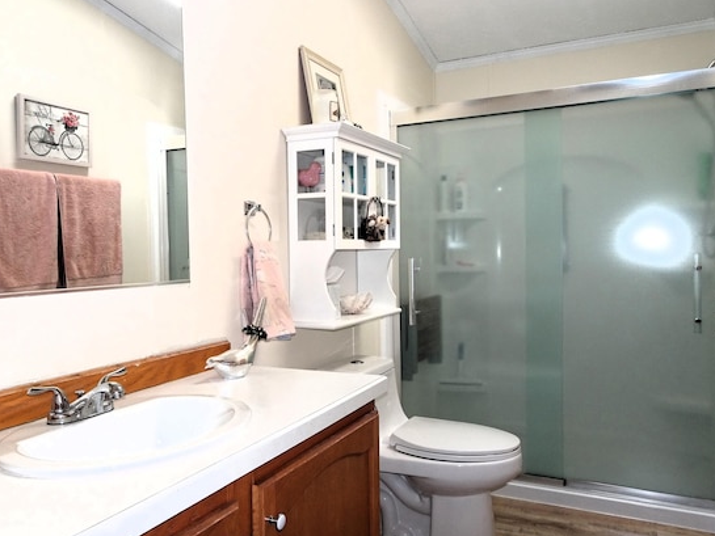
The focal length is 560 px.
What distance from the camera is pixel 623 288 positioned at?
8.18ft

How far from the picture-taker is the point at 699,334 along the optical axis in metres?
2.37

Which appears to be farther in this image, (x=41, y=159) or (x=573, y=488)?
(x=573, y=488)

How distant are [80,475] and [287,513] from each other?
37cm

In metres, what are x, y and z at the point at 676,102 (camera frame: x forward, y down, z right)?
(2.38, -0.69, 1.33)

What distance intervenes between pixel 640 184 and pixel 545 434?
1211 millimetres

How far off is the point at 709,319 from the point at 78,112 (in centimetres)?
243

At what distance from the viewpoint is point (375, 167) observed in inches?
83.9

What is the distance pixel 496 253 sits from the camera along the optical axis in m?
2.73

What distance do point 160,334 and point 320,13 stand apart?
143 centimetres

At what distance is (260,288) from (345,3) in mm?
1389

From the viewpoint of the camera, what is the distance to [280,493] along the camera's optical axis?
3.09ft

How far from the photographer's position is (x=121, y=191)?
1.28m

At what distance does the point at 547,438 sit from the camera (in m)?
2.63

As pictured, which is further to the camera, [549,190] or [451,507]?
[549,190]

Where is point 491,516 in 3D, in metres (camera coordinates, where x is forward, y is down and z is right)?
(2.02, 0.90, 0.48)

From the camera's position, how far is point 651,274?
96.3 inches

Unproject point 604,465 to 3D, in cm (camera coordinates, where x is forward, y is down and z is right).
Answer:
(254, 89, 111)

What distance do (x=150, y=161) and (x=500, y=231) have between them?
1818mm

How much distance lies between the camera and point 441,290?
2860 mm

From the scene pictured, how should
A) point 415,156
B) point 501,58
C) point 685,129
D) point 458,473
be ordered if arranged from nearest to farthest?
point 458,473 → point 685,129 → point 415,156 → point 501,58

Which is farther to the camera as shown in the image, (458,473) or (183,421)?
(458,473)

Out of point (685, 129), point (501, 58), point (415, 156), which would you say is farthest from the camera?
point (501, 58)
